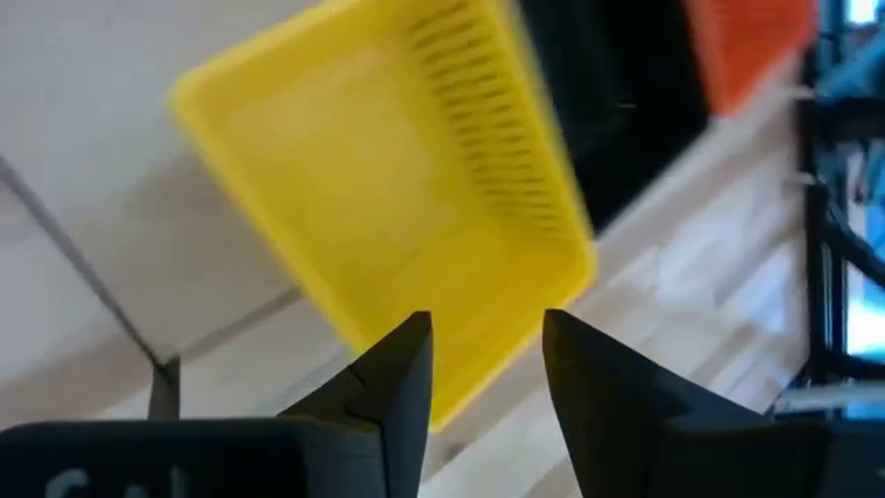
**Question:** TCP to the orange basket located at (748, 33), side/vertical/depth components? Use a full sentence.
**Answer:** I'd say 18.2 cm to the right, 9.0 cm up and 21.9 cm forward.

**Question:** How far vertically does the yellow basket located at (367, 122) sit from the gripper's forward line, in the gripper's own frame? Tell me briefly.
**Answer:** Estimate: 4.0 cm up.

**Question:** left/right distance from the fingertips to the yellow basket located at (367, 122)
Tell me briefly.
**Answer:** About 5.2 cm to the left, I think.

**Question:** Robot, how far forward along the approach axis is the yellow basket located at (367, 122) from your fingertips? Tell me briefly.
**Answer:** It's 14.4 cm.

